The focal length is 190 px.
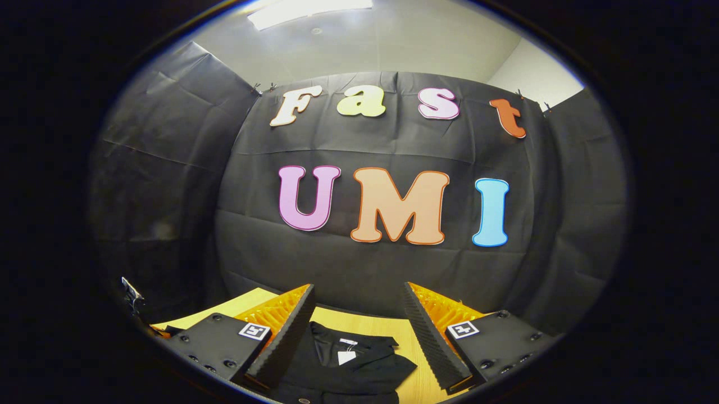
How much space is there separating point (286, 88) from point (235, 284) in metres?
1.317

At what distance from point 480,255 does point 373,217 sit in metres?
0.438

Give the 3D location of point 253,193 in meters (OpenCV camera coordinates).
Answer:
(-0.486, -0.142, 0.774)

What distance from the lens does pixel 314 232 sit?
27.68 inches

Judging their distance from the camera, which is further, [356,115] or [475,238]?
[356,115]

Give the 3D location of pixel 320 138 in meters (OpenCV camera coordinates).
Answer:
(-0.150, -0.394, 0.713)

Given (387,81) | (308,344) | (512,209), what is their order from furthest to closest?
(387,81) → (512,209) → (308,344)

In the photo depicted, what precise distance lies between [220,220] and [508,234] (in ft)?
4.498

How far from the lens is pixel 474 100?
55.0 cm

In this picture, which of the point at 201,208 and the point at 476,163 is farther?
the point at 201,208

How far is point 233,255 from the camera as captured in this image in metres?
0.796

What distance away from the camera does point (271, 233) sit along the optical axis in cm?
74.2

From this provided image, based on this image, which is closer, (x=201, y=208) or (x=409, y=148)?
(x=409, y=148)

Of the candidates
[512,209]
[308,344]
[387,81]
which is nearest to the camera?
[308,344]

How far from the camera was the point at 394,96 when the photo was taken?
0.650m

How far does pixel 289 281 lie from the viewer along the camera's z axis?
721 mm

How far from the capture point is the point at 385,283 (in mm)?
639

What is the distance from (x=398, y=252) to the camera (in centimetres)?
63.3

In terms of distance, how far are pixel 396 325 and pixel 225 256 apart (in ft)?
3.024

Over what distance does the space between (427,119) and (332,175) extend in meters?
0.482

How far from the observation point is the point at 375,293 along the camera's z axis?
0.645m

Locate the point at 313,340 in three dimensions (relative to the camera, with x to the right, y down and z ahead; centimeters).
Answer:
(-12.3, 39.6, 41.3)

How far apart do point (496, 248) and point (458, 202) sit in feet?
0.859
